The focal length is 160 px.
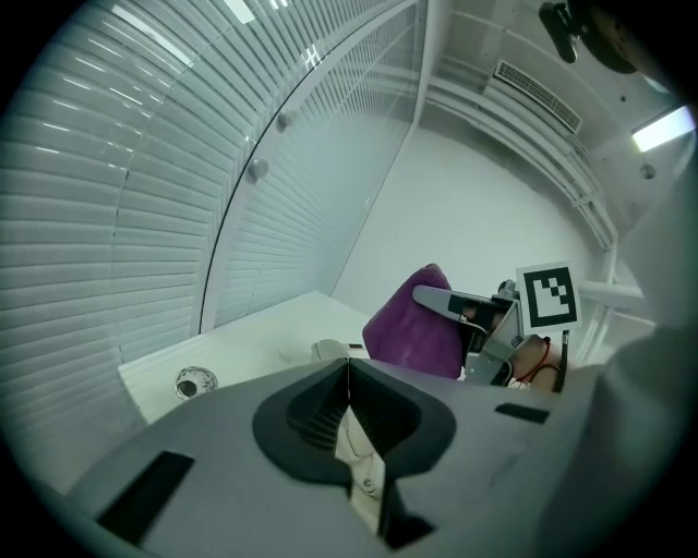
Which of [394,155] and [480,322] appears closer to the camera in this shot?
[480,322]

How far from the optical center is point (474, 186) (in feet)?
3.923

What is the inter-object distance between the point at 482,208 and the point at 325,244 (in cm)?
145.7

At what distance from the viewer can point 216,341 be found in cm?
26.4

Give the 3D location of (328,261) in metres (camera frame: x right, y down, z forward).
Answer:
(-0.122, -0.098, 0.953)

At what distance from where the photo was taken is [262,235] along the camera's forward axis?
0.376 m

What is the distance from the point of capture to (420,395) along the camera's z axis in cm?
6.2

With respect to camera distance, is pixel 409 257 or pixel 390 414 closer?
pixel 390 414

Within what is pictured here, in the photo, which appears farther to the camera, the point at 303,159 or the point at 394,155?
the point at 394,155

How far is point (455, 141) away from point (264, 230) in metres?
1.991

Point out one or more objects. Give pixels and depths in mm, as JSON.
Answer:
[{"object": "telephone", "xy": [326, 350], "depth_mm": 299}, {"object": "cloth", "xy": [413, 327], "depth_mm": 207}]

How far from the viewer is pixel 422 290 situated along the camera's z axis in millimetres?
207

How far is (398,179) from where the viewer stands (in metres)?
1.264

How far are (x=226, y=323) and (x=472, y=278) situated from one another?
64.03 inches

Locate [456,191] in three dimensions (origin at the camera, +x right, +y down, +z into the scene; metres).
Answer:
(0.942, -0.767, 1.211)

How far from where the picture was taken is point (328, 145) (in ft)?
1.391

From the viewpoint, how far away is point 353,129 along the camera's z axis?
48.7 cm

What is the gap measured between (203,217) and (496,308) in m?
0.418
